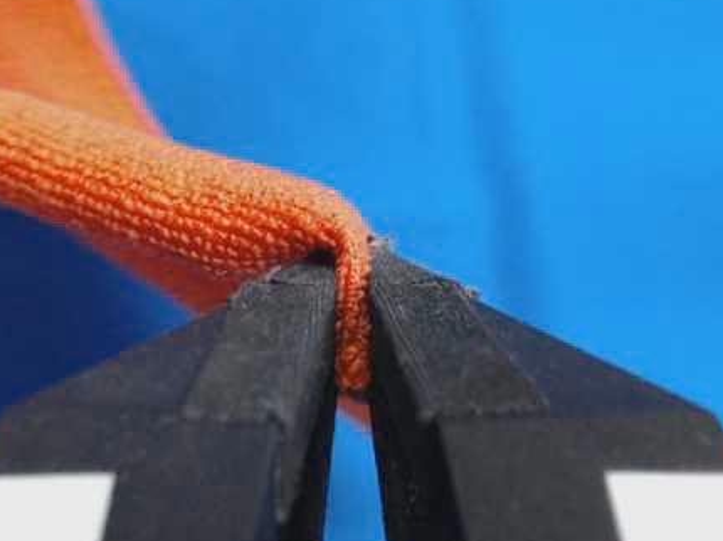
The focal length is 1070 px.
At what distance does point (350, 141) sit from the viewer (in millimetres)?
363

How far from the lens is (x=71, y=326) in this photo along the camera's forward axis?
325mm

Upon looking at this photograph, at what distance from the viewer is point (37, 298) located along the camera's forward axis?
329 millimetres

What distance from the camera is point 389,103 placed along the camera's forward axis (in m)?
0.370

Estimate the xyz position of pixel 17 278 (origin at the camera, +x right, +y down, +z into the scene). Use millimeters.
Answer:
(-108, 2, 332)

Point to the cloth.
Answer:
[135, 202]

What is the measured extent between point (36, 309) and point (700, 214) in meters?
0.217

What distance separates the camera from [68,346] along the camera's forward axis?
12.70 inches

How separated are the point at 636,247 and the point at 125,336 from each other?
166 mm

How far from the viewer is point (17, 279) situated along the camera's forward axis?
1.089 feet

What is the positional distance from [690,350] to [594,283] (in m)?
0.035

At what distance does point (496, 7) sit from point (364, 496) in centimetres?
18.9

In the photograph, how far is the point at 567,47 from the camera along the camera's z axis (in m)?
0.386

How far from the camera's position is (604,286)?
345 mm

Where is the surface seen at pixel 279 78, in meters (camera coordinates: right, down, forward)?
(-0.029, -0.068, 0.373)
